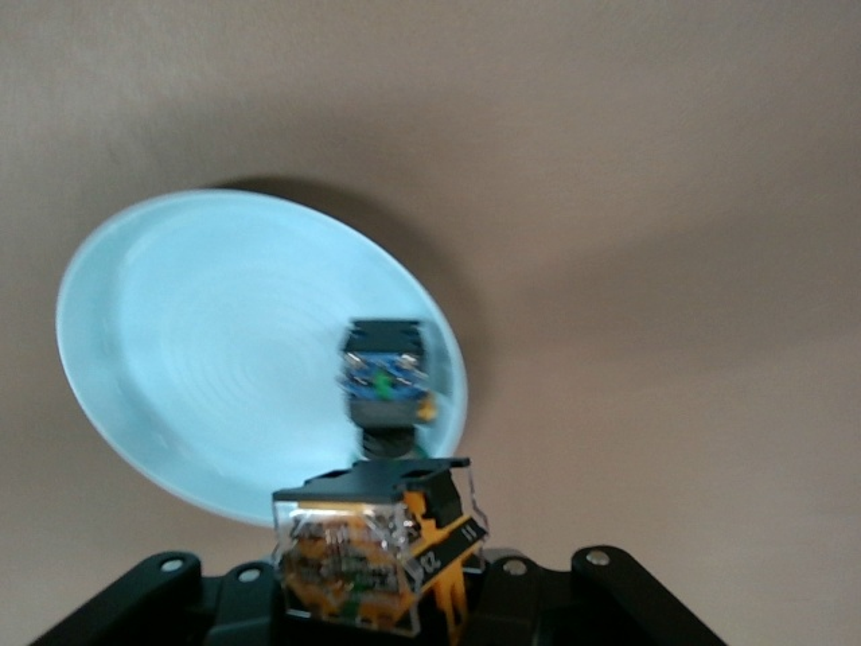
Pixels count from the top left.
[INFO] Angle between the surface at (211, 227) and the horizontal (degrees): 8
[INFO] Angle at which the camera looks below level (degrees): 60
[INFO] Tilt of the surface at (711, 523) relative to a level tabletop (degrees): 0
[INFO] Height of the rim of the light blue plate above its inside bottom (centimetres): 2.0
